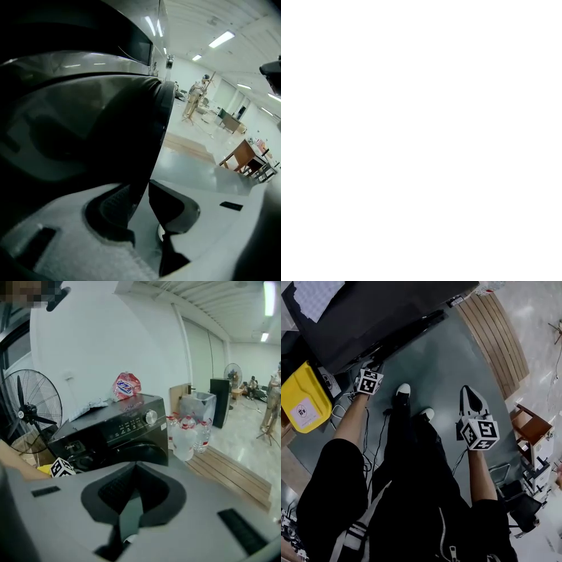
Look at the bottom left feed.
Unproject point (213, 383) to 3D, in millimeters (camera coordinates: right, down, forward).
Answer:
(1511, -755, 1407)

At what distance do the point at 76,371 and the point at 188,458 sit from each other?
172.6 cm

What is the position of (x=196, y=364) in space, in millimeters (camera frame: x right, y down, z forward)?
(1448, -1440, 1741)

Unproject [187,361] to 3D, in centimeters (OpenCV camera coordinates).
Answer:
(93.1, -117.5, 138.5)

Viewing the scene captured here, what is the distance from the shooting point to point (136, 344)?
0.91 meters

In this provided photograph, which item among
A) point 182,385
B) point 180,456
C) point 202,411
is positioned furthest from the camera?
point 182,385

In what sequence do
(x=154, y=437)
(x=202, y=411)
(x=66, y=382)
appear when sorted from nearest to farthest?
(x=154, y=437) < (x=66, y=382) < (x=202, y=411)

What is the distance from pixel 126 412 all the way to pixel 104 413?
13.1 centimetres

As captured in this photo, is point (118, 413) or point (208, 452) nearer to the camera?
point (118, 413)

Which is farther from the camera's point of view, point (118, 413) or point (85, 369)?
point (85, 369)

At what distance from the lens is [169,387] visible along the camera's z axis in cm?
137.9

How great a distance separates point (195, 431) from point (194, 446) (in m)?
0.45

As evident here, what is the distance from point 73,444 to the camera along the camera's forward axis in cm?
30.1

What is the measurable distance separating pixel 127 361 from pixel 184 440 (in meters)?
1.18

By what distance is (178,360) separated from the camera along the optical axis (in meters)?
1.28

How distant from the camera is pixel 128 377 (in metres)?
0.60

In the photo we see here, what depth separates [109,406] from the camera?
50.7 cm

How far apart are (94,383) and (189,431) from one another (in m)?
1.21

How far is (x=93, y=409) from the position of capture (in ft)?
1.74

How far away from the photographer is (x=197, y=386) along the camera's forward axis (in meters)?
1.97

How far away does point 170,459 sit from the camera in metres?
1.09

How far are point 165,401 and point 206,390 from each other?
203.3 centimetres

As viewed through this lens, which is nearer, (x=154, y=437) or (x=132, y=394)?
(x=154, y=437)
